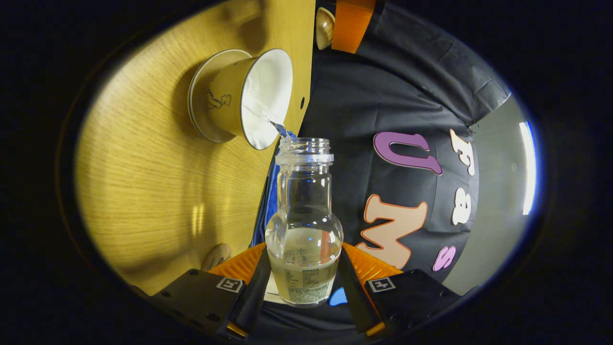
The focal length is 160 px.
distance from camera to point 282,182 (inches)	4
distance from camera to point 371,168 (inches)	23
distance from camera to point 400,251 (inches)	20
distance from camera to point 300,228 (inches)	4
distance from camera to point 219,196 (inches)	7
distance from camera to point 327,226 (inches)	4
